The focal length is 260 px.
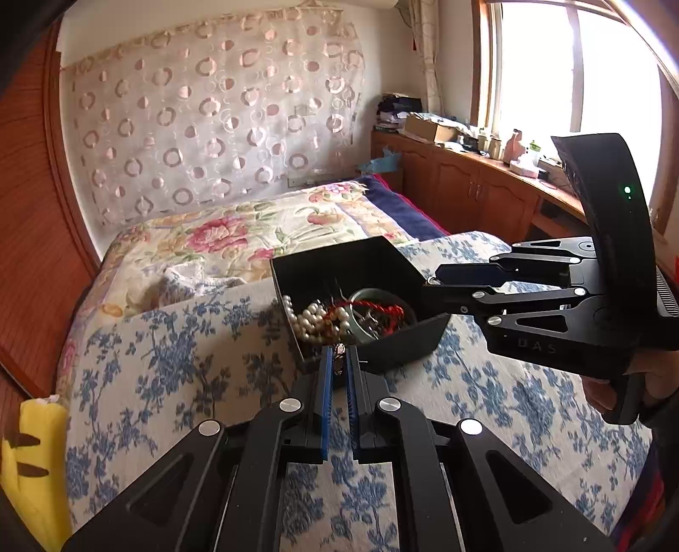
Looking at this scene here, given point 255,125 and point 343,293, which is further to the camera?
point 255,125

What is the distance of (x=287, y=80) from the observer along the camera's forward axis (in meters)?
1.43

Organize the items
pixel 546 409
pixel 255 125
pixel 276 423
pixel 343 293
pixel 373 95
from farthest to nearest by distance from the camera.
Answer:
1. pixel 373 95
2. pixel 255 125
3. pixel 343 293
4. pixel 546 409
5. pixel 276 423

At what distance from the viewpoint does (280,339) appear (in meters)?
0.25

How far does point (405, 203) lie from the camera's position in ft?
3.92

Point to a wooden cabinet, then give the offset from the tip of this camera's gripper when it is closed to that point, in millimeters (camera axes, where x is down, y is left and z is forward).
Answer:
(480,191), offset (-589, -802, 1125)

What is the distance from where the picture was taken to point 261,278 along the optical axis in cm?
76.1

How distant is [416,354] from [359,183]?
1.35m

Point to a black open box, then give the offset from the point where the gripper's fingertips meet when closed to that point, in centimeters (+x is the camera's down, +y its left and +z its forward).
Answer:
(395,263), offset (-6.1, -5.9, 13.9)

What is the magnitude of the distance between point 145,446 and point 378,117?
2.41 meters

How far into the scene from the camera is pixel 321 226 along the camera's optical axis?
1033mm

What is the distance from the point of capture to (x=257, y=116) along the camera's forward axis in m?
1.53

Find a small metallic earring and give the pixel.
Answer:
(338, 361)

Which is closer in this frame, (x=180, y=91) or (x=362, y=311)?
(x=362, y=311)

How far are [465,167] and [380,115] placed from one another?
1013mm

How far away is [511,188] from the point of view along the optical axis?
105.6 cm

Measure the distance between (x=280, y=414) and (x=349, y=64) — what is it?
2.29m

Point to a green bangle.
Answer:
[374, 297]

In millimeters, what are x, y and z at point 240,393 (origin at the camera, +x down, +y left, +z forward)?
(91, 86, 204)

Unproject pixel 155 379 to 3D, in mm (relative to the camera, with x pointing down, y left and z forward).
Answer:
(91, 186, 205)

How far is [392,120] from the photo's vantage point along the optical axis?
1.77 metres
